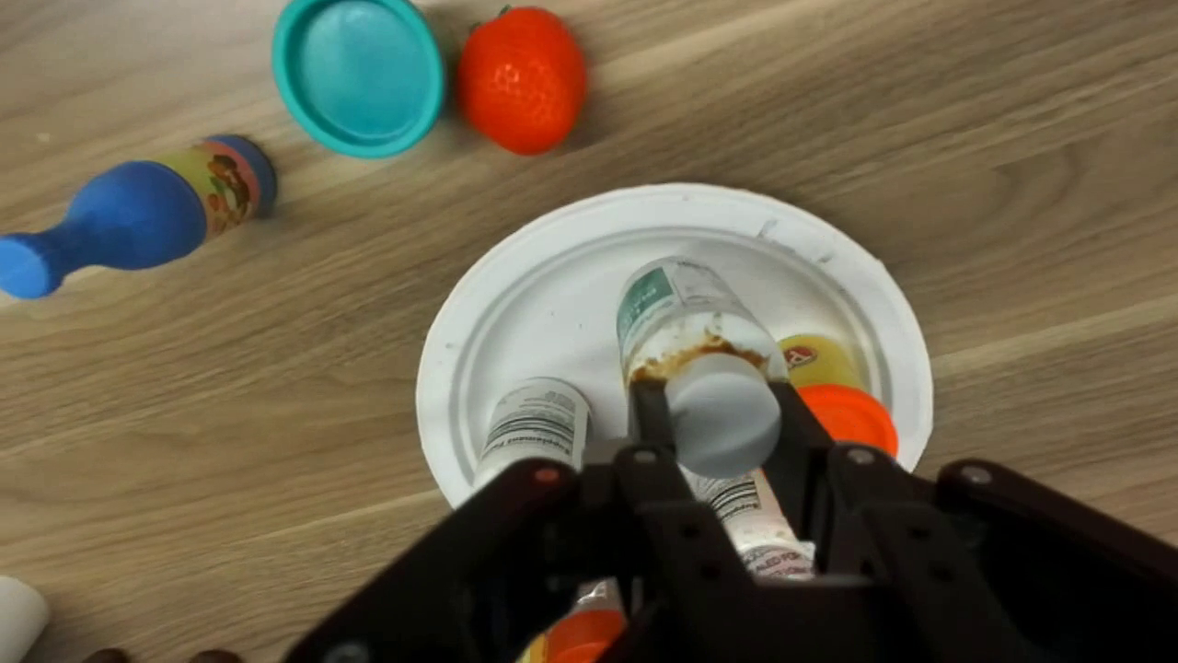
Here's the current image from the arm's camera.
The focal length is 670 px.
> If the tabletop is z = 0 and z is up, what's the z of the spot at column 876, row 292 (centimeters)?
2.0
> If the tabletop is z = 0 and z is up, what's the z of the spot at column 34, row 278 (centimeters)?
10.9
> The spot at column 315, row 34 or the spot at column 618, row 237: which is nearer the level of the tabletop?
spot at column 618, row 237
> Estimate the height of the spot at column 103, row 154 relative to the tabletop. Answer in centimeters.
0.0
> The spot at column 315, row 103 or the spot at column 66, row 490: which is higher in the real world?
spot at column 315, row 103
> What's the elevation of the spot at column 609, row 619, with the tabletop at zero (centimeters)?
9.3
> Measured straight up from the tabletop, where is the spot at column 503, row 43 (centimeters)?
3.8
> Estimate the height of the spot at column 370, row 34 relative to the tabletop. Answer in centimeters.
5.0
